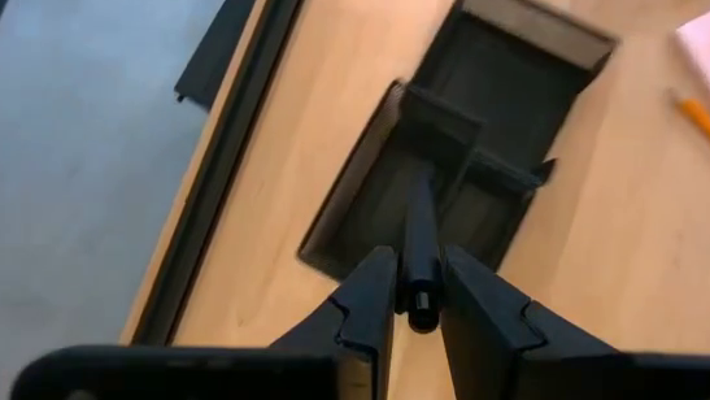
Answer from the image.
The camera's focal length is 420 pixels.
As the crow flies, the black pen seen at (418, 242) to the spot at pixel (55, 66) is 156.7 centimetres.
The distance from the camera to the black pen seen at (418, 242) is 11.5 centimetres.
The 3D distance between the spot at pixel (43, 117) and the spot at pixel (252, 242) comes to 133.0 centimetres.
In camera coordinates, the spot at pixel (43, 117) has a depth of 129.2 centimetres.
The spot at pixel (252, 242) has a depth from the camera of 31.2 centimetres.
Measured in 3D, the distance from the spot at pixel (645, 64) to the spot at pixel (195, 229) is 35.0 centimetres.
